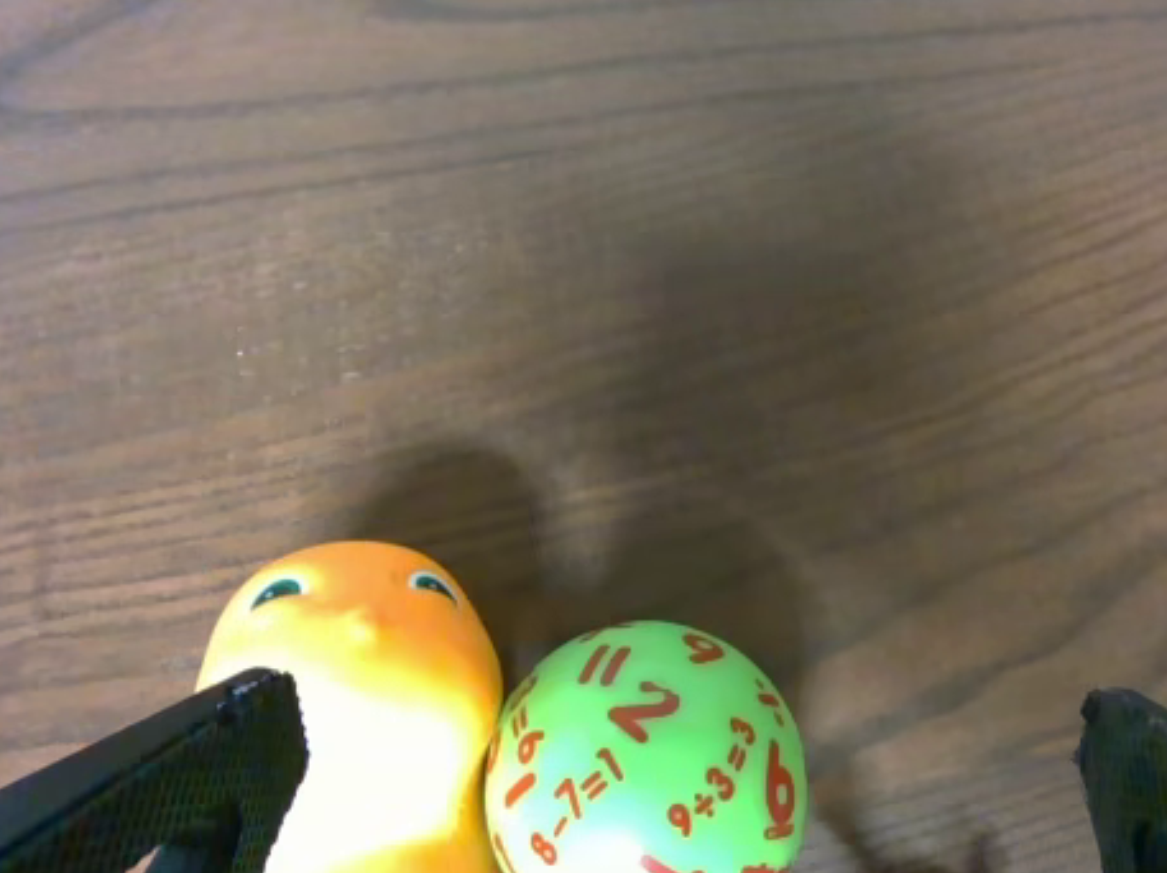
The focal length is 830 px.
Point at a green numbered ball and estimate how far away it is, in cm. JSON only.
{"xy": [644, 754], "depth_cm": 14.7}
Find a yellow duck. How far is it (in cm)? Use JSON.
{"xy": [353, 616], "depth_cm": 15.6}
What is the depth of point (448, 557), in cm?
22.0
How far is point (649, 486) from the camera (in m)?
0.22
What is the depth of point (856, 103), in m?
0.25
